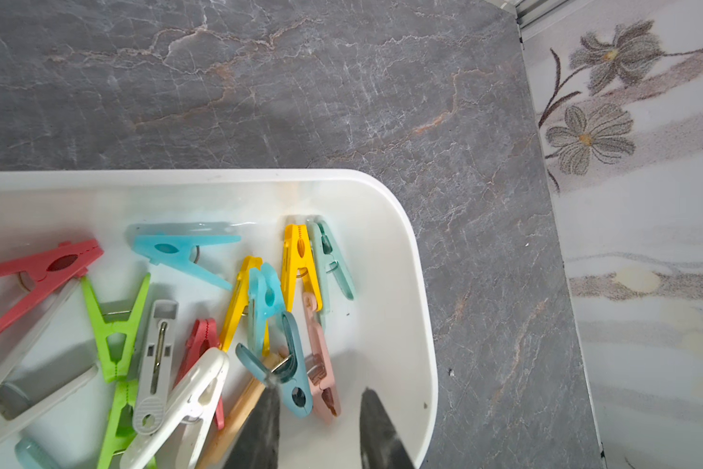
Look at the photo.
**quick one: does the teal clothespin seen at column 165, row 249 move right or left to get to the white clothespin seen at column 0, row 411?**
left

**The white clothespin seen at column 0, row 411 is the target. Which way does the green clothespin seen at column 114, row 368 have to move in the image to reach it, right or left?**
left

**Should the gripper go down or up in the frame to widen its gap from the white clothespin seen at column 0, row 411?**
up

**vertically in the picture, does the teal clothespin seen at column 165, row 249 go down or up to reach the white clothespin seen at column 0, row 411?**
down

**quick one: in the image, would the teal clothespin seen at column 165, row 249 go down or up to get to the green clothespin seen at column 114, row 368?**
down

